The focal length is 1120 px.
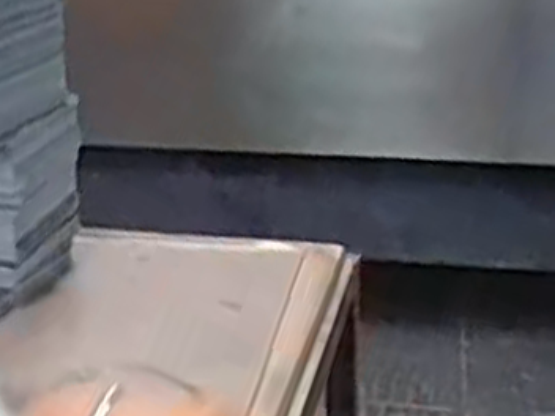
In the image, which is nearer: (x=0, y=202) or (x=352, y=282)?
(x=0, y=202)

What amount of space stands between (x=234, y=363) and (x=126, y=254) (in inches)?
7.54

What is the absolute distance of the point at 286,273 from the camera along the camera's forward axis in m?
0.839

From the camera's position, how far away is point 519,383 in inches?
82.38

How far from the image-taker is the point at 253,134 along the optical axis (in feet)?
6.652

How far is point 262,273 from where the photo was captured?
0.842 meters

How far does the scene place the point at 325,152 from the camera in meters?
1.791

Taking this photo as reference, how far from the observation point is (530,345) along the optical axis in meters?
2.090

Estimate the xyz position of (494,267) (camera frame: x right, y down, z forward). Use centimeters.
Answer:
(35.9, 9.8, 187.7)

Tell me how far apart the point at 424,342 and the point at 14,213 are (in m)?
1.462

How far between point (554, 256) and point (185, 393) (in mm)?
1247

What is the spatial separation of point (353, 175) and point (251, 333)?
109.5cm

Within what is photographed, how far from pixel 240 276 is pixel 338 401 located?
0.155m

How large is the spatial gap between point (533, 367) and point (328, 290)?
1.346 m

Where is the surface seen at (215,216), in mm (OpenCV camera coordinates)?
(-115, 16, 2070)

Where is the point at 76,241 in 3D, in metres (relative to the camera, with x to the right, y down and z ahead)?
(-0.160, 0.027, 0.887)

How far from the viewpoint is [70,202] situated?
861 mm

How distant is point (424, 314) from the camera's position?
2.075 meters

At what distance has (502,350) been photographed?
6.902ft
